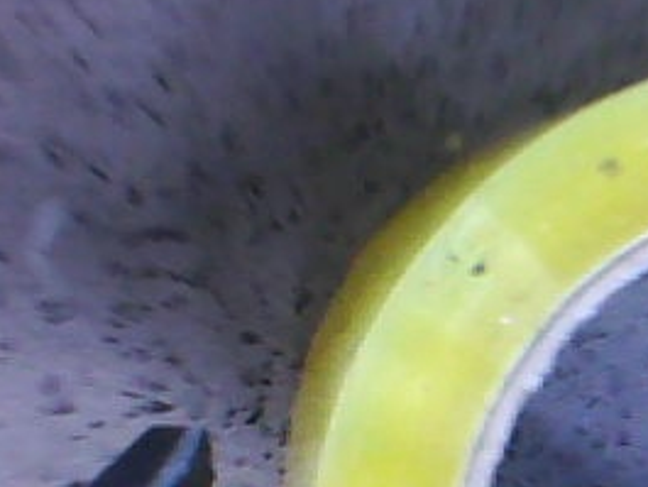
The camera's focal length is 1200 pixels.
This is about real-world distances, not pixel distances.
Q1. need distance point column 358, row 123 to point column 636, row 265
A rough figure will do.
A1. 5 cm

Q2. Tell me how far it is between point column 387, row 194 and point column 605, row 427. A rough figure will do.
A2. 5 cm

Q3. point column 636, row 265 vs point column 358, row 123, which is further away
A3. point column 358, row 123

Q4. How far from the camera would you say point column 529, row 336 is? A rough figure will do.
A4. 13 cm

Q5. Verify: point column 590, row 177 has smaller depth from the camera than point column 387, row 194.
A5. yes

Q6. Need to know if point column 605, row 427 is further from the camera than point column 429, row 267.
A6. yes

